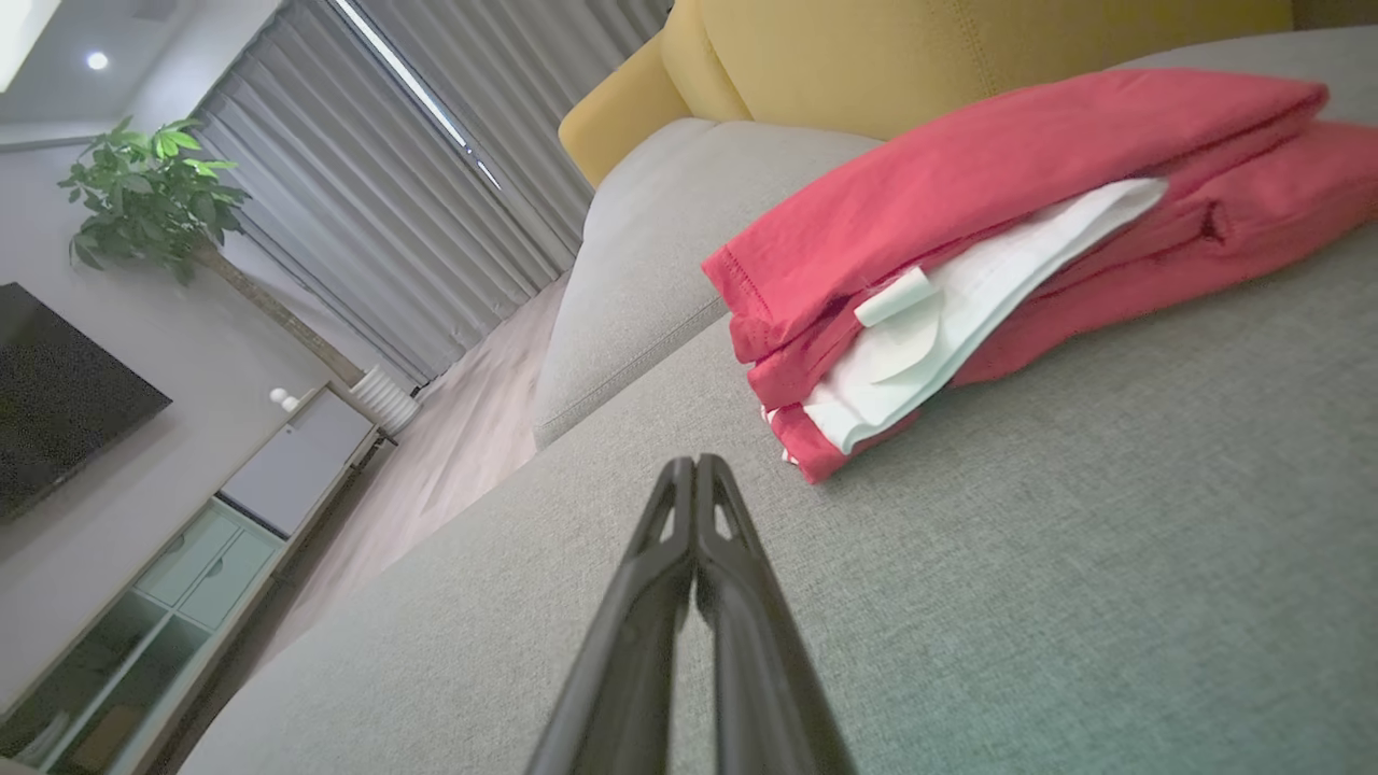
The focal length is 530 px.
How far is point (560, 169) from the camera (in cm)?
335.6
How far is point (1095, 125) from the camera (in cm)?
18.2
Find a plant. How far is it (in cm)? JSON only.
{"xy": [151, 195], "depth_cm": 240.5}
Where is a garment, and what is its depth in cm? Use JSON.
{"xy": [1032, 227], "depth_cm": 17.4}
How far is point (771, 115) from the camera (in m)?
1.166
